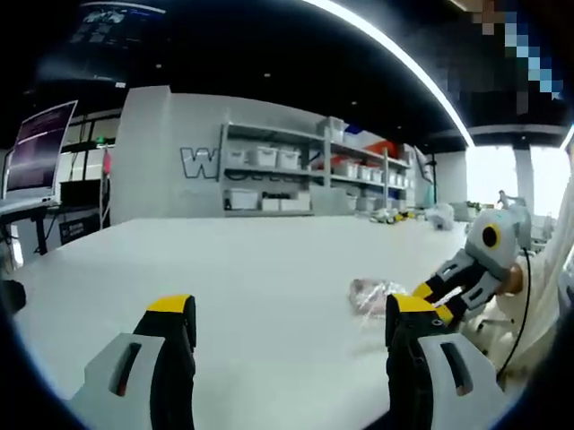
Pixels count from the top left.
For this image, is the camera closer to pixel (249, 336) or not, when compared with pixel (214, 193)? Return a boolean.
True

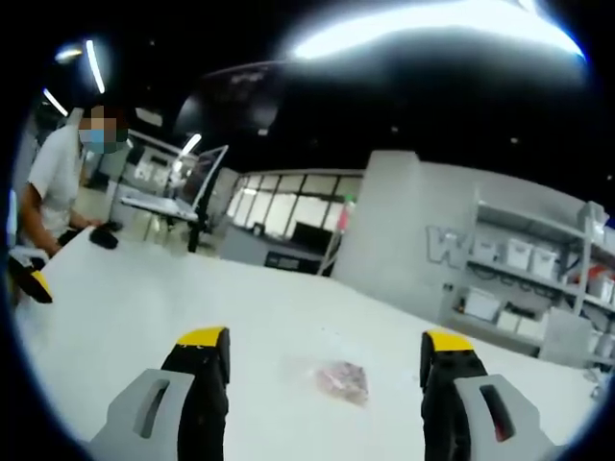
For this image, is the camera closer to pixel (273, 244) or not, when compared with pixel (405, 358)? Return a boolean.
False

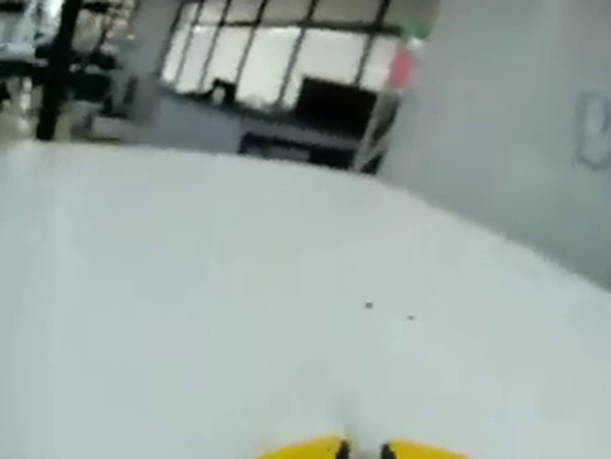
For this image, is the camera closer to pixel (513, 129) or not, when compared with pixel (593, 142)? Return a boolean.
False

